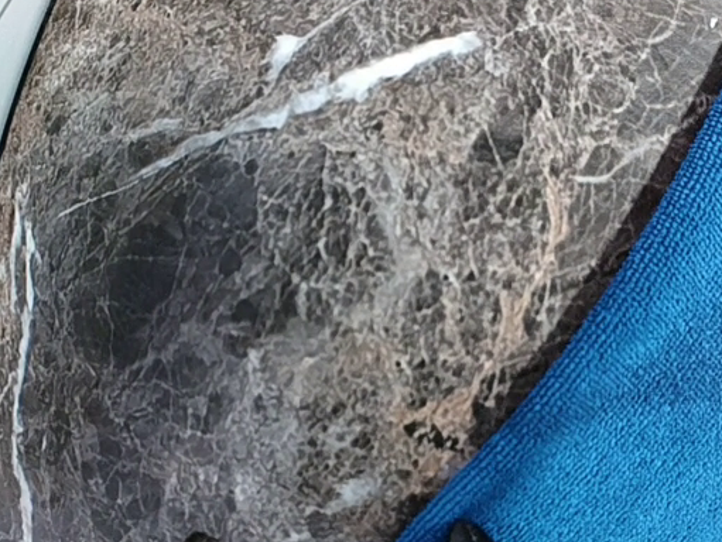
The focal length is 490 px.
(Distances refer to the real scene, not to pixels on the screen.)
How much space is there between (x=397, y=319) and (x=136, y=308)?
65 mm

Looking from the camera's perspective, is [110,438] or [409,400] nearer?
[409,400]

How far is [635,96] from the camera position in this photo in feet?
0.266

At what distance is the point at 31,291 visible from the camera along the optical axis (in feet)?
0.403

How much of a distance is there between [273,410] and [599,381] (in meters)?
0.069

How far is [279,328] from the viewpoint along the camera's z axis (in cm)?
10.2

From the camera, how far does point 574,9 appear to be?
83mm

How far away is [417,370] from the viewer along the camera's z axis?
9.5 centimetres

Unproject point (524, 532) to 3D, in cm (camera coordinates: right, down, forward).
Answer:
(3.5, 5.4, 8.7)

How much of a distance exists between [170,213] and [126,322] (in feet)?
0.102

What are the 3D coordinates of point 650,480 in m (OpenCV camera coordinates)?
(0.060, 0.041, 0.080)

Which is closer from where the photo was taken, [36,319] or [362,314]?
[362,314]

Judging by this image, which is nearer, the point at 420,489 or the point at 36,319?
the point at 420,489

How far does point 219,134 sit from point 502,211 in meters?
0.063

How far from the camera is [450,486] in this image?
0.092m

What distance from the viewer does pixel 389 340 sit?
9.6 centimetres

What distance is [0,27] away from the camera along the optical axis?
9.5 centimetres

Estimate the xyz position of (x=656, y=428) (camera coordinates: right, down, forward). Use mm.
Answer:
(59, 30, 80)

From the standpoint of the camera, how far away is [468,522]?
88mm

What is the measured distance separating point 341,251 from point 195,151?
1.66 inches

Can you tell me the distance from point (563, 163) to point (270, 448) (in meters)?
0.087
